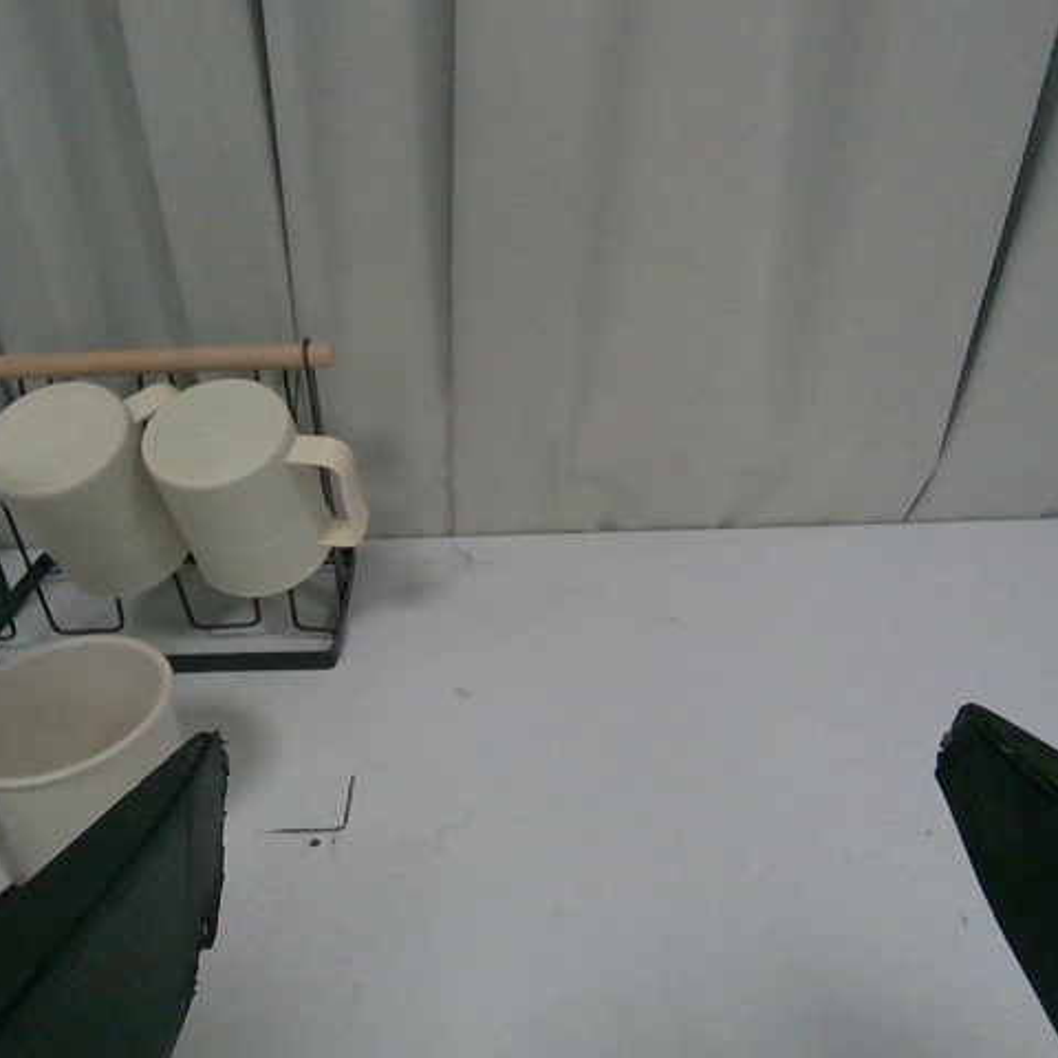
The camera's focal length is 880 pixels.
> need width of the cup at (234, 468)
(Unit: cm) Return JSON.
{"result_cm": 9}
